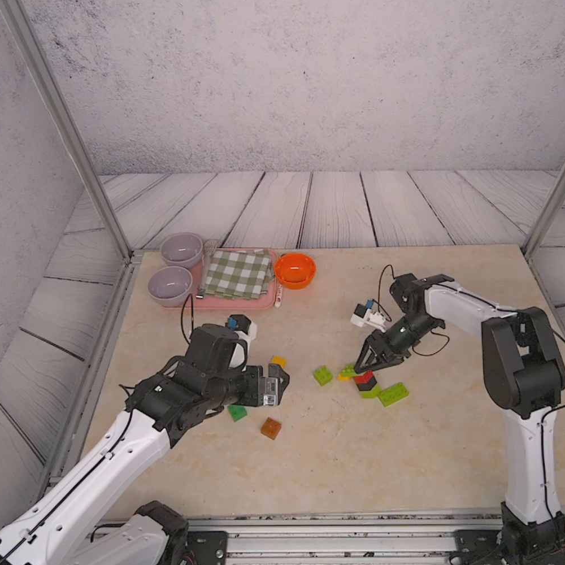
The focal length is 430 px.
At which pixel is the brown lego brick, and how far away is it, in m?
(269, 427), 0.883 m
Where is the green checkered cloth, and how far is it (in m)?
(245, 274), 1.166 m
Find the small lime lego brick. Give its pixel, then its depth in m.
(324, 376), 0.960 m
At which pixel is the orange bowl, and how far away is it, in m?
(295, 271), 1.139 m
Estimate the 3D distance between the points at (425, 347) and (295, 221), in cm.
48.8
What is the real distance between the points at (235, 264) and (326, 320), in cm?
30.8
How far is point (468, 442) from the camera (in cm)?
88.1
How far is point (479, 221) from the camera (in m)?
1.206
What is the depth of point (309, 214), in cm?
118.0
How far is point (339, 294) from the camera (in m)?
1.138
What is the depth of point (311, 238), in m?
1.249
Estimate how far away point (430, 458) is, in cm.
86.1
